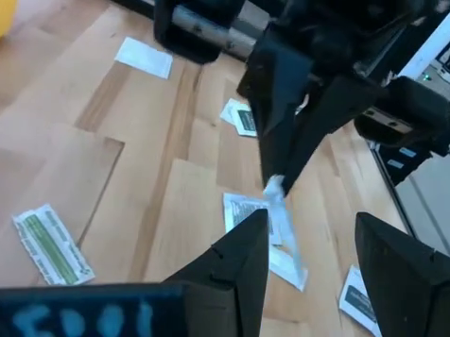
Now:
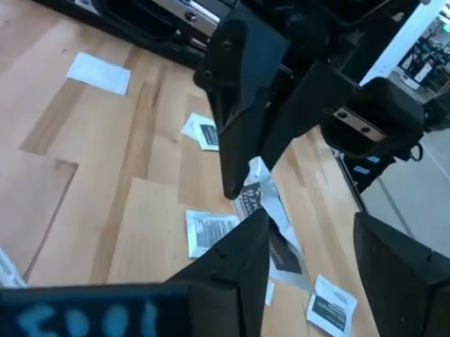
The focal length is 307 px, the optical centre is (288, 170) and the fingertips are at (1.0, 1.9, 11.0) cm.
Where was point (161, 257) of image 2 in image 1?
[199, 235]
